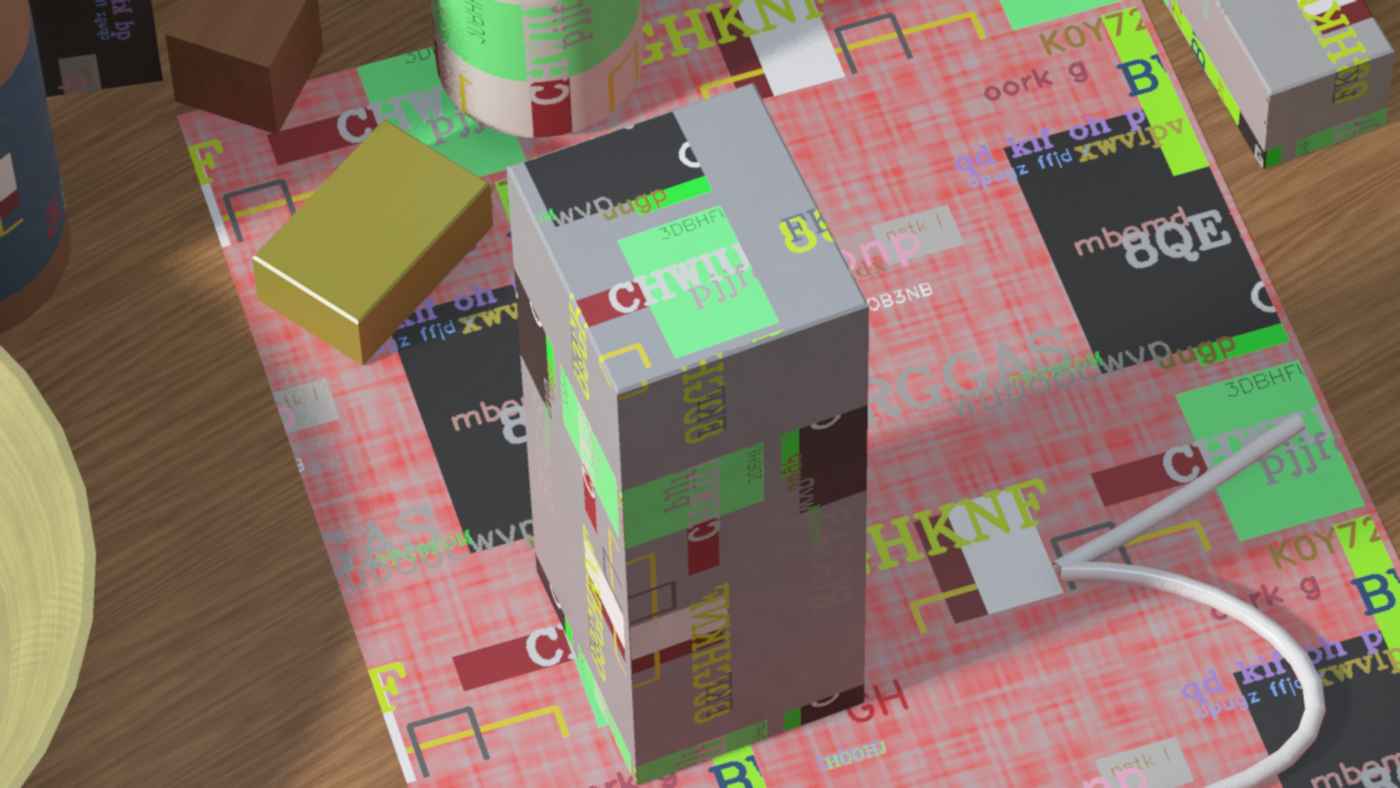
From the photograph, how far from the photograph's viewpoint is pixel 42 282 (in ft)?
5.596

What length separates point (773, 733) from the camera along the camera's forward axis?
64.15 inches

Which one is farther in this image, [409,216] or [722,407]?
[409,216]

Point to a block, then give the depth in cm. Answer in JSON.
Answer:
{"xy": [373, 242], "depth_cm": 169.6}

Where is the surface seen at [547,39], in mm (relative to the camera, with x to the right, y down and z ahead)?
(-43, -100, 1696)

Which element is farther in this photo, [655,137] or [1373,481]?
[1373,481]

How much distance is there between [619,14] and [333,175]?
3.65 inches

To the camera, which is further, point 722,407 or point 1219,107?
point 1219,107

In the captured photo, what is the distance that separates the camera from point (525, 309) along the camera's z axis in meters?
1.542

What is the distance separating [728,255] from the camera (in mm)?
1484

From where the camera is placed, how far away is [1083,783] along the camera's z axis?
5.321ft

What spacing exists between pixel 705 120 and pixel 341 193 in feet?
0.734

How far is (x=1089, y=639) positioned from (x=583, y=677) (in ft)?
0.454

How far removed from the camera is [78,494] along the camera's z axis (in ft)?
5.330

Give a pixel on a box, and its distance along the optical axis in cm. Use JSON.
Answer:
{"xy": [694, 429], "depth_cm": 149.0}

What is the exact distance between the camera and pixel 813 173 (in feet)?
5.688

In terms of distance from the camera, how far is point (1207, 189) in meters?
1.728

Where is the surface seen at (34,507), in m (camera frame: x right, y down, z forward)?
(-0.181, 0.031, 1.643)

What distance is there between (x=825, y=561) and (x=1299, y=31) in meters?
0.248
